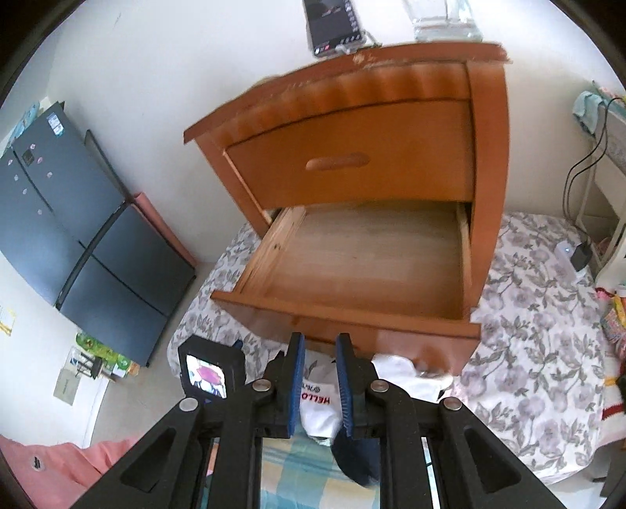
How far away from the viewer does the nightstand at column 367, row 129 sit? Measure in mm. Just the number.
259

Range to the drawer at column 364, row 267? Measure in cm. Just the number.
41.0

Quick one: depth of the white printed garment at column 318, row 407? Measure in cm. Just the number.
28.1

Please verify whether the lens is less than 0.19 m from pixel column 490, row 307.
No.

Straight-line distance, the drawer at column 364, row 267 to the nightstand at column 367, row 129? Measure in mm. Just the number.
229

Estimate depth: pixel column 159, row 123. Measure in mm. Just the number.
748

